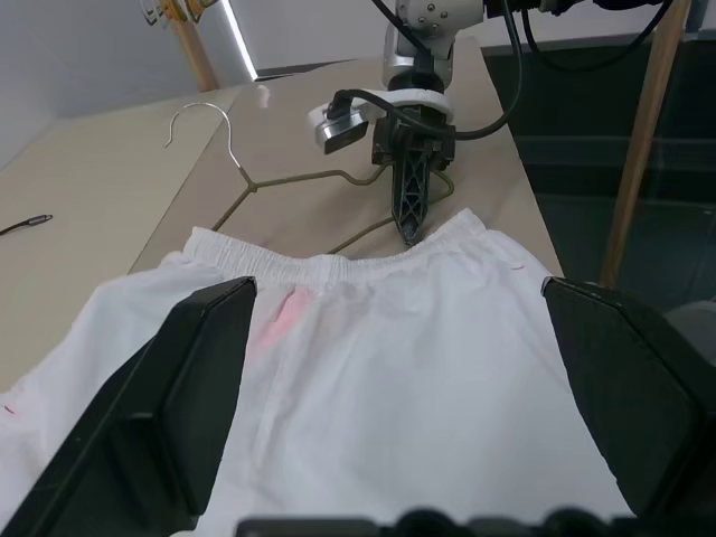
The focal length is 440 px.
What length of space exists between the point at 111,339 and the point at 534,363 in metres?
0.28

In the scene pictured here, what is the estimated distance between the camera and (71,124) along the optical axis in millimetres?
804

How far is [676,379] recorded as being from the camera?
64mm

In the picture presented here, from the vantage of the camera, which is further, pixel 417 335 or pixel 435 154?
pixel 435 154

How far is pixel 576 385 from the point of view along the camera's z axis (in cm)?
9.2

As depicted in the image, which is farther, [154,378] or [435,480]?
[435,480]

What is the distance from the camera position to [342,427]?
0.25 m

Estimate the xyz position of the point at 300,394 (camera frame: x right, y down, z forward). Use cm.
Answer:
(-3.5, 7.6, 27.0)

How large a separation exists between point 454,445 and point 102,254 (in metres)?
0.41

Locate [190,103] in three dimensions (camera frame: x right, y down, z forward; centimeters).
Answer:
(-28.4, -28.4, 75.2)

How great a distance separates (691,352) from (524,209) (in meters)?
0.33

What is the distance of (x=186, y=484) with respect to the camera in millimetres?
68

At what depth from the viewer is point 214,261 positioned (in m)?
0.36

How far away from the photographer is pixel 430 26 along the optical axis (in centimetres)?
33.9

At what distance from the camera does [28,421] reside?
0.29 meters

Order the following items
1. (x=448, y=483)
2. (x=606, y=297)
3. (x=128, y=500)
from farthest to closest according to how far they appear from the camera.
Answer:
1. (x=448, y=483)
2. (x=606, y=297)
3. (x=128, y=500)

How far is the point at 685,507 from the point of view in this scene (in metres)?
0.06

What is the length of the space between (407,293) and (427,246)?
0.05 meters

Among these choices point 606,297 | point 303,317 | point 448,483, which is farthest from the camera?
point 303,317

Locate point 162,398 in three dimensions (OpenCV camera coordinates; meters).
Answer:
(-0.027, 0.018, 0.062)

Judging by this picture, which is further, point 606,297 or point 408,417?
point 408,417

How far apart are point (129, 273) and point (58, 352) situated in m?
0.13

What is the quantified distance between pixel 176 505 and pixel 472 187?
38.7 centimetres
